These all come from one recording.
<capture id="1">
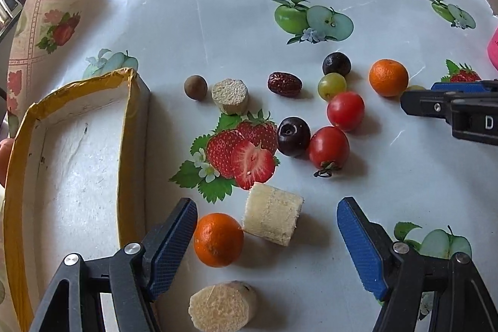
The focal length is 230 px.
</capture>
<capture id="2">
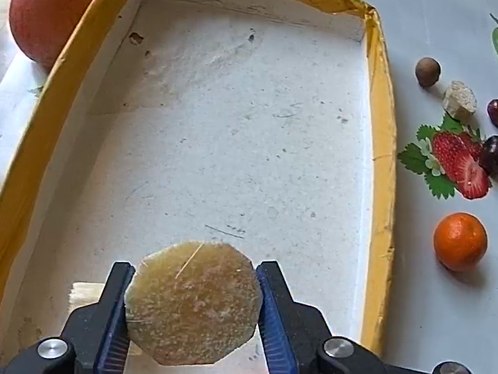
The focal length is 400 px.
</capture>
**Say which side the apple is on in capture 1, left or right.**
Right.

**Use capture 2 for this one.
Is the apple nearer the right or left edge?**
Left.

